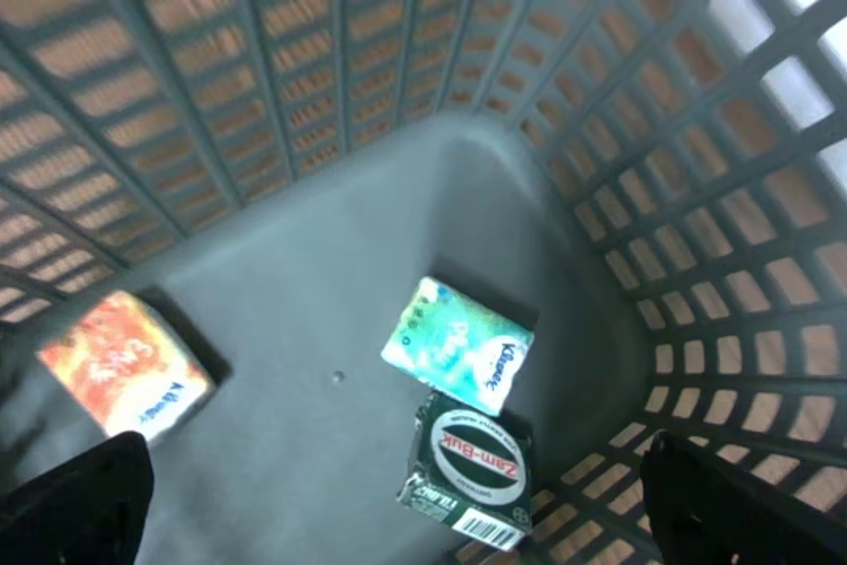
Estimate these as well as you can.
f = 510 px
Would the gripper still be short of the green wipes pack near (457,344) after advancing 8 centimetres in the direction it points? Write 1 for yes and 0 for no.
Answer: 1
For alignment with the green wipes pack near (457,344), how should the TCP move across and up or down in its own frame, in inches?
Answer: Go 1.4 inches right and 3.3 inches down.
